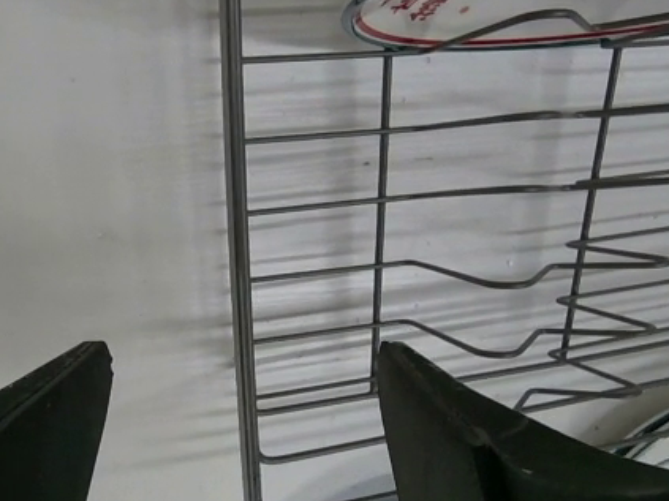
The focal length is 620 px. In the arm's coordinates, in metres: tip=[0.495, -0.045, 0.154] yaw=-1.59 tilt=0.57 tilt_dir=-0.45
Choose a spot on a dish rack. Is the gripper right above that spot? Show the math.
Dish rack: at (598, 301)
Going straight down, the gripper lands at: (171, 216)
Offset right in the picture: about 0.242 m
Offset up in the picture: about -0.069 m
Picture right, in the arm's axes = (cos(yaw), sin(yaw)) = (cos(-1.59), sin(-1.59)) = (-0.019, -1.000)
Picture up, in the arm's axes = (-sin(yaw), cos(yaw)) = (1.000, -0.019)
Move = offset right * picture right + offset up * picture up = 0.242 * (-0.019, -1.000) + (-0.069) * (1.000, -0.019) = (-0.074, -0.241) m
New position = tip + move = (0.495, -0.045) + (-0.074, -0.241) = (0.421, -0.286) m
Distance to move = sqrt((-0.074)^2 + (-0.241)^2) = 0.252 m
Lined up (within 0.02 m)? 0.252 >= 0.02, so no
